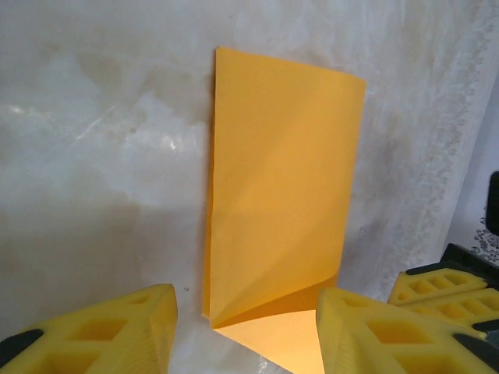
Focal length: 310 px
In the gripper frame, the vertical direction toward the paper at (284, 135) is up.
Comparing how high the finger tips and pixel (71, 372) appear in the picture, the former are higher.
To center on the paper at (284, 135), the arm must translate right.
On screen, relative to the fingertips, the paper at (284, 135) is higher.
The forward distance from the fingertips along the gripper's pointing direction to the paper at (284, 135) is 5 centimeters.
